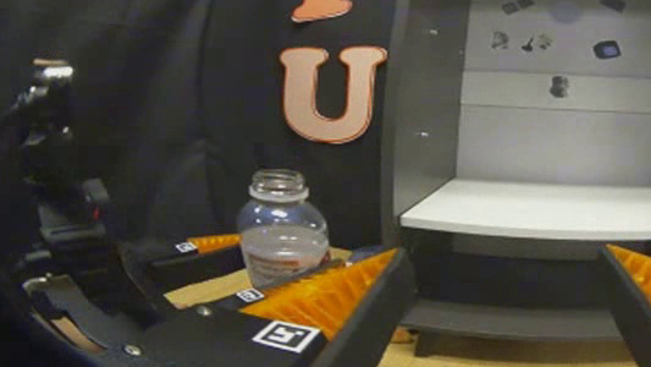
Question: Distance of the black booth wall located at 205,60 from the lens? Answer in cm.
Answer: 132.9 centimetres

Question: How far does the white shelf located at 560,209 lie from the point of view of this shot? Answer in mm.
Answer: 456 millimetres

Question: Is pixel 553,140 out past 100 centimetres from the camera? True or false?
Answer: False

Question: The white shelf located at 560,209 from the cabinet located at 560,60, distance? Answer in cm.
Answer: 33.7 centimetres

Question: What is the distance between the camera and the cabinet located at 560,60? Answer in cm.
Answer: 57.0 centimetres

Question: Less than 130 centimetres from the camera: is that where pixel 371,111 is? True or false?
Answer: True

